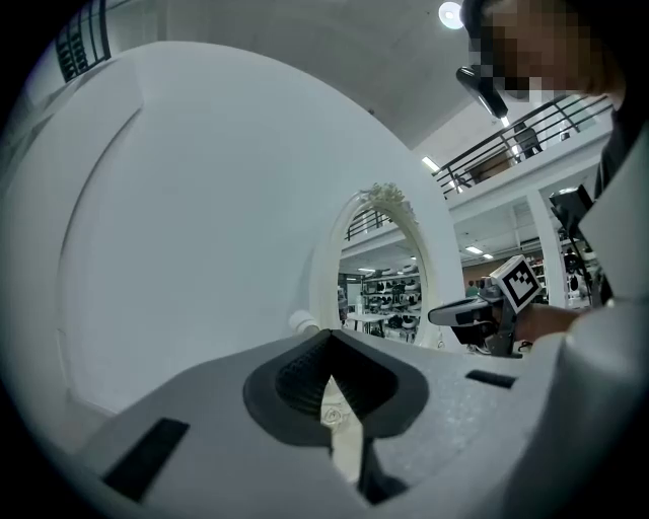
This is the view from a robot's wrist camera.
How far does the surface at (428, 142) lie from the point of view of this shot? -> 3313 mm.
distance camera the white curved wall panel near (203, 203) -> 293 mm.
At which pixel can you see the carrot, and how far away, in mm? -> No carrot visible.
